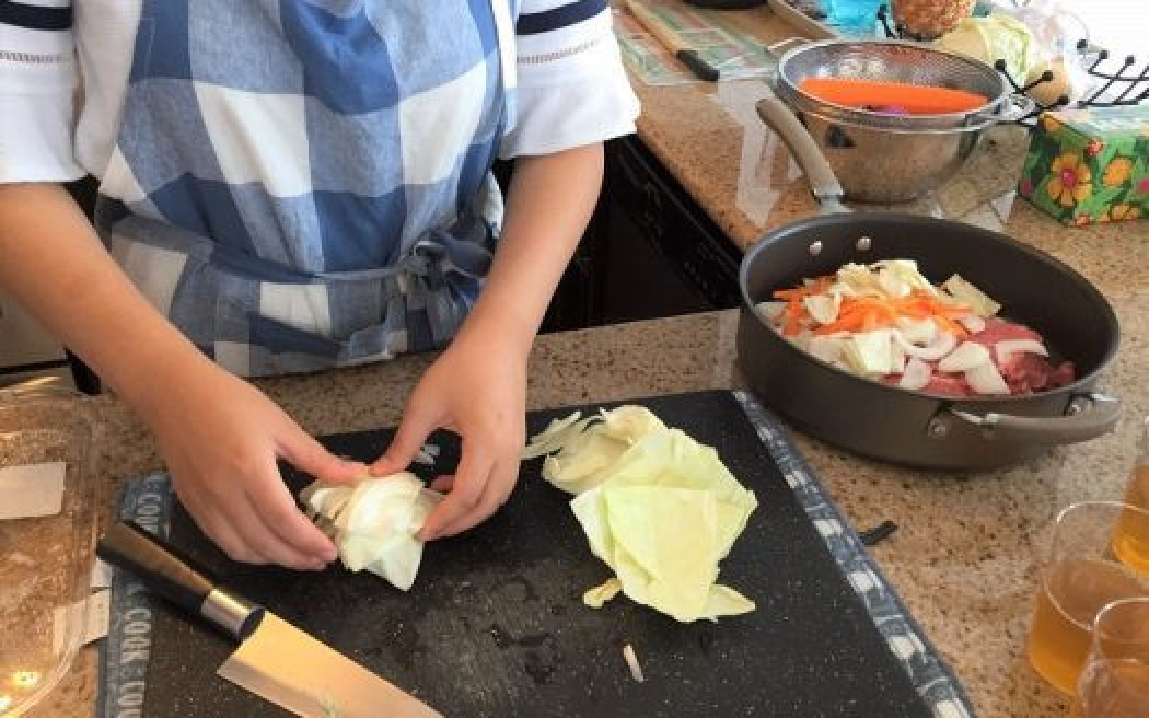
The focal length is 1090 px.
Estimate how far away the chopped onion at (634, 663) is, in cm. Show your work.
Edges: (625, 644), (641, 682)
True size ≈ 2.5 cm
Size in the image = √((641 − 625)² + (682 − 644)²) = 41 px
Depth = focal length × true size / size in the image = 1090 × 2.5 / 41 = 66.5 cm
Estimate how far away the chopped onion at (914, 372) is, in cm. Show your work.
Edges: (924, 360), (909, 390)
True size ≈ 2.6 cm
Size in the image = √((924 − 909)² + (390 − 360)²) = 34 px
Depth = focal length × true size / size in the image = 1090 × 2.6 / 34 = 83.4 cm
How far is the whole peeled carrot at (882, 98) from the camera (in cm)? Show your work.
Edges: (799, 84), (989, 102)
True size ≈ 22.0 cm
Size in the image = √((989 − 799)² + (102 − 84)²) = 191 px
Depth = focal length × true size / size in the image = 1090 × 22.0 / 191 = 125.5 cm
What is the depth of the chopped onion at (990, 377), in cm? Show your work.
Edges: (986, 361), (1007, 394)
True size ≈ 3.0 cm
Size in the image = √((1007 − 986)² + (394 − 361)²) = 39 px
Depth = focal length × true size / size in the image = 1090 × 3.0 / 39 = 83.8 cm
